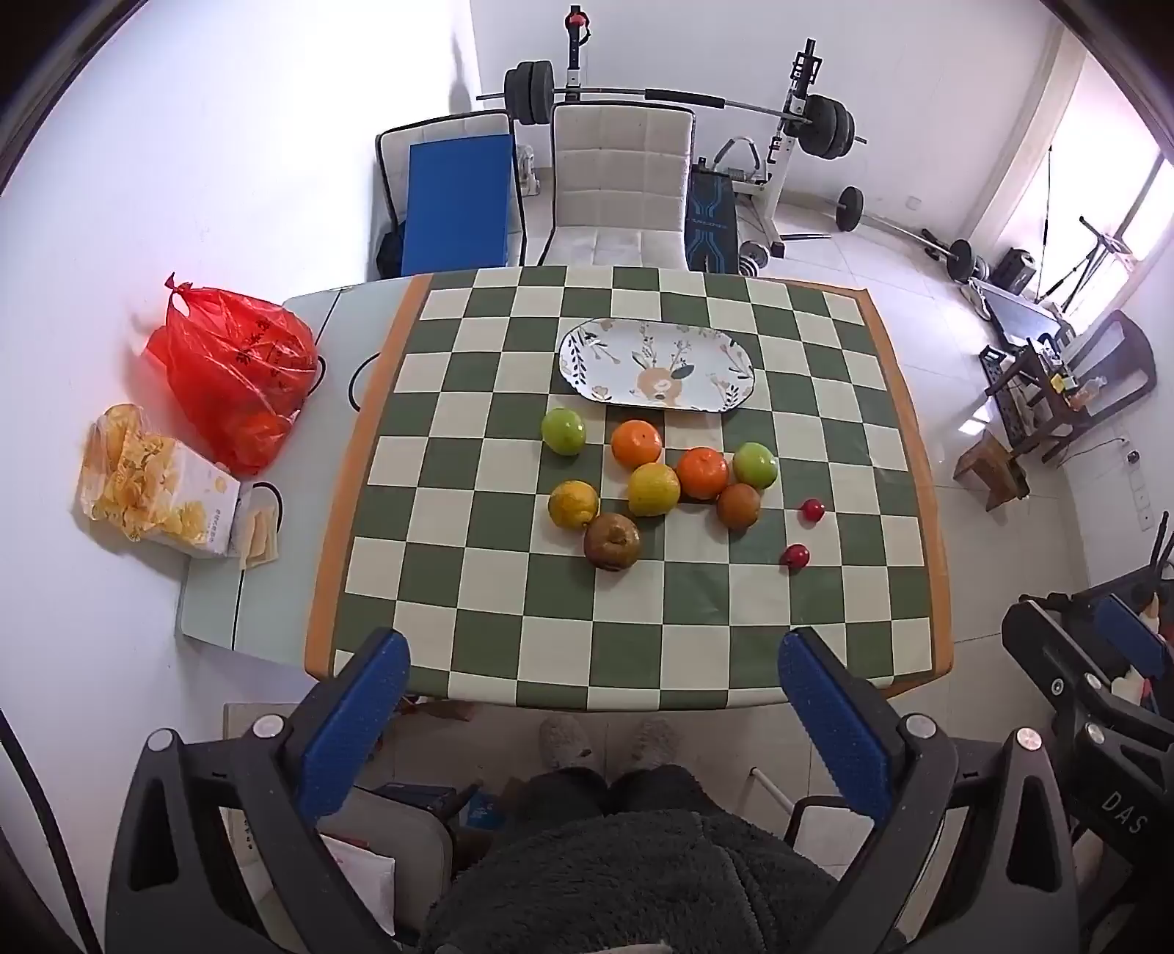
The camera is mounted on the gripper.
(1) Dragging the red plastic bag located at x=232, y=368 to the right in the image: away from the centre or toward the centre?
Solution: toward the centre
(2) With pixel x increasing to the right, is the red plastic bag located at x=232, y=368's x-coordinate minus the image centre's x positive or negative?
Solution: negative
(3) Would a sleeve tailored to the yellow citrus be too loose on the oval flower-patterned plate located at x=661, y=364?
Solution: no
